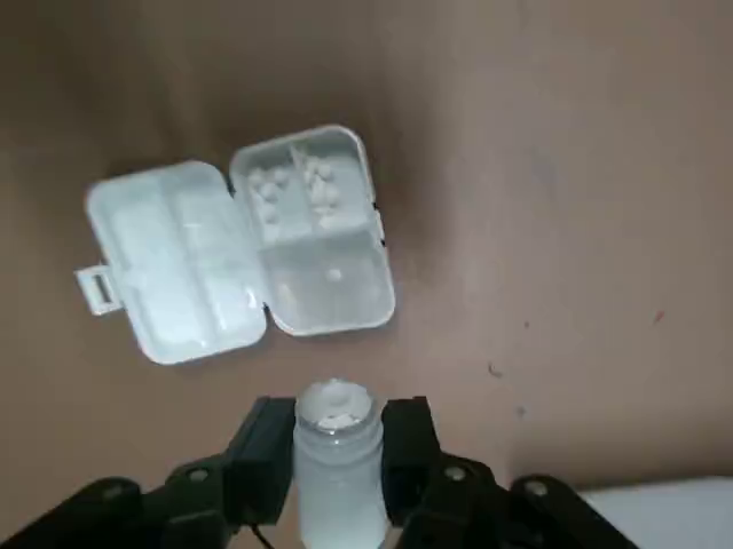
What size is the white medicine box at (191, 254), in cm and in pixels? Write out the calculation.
Physical size ≈ 16.5 cm
Endpoints: (77, 276), (381, 220)
Size in pixels = √((381 − 77)² + (276 − 220)²) = 309 px
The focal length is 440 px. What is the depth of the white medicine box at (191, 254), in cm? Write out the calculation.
Distance from the camera = focal length × physical size ÷ size in pixels = 440 × 16.5 ÷ 309 = 23.5 cm
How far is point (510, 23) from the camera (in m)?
0.224
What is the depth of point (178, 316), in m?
0.263
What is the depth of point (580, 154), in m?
0.241
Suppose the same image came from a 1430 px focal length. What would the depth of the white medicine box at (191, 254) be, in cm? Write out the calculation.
Distance from the camera = focal length × physical size ÷ size in pixels = 1430 × 16.5 ÷ 309 = 76.4 cm
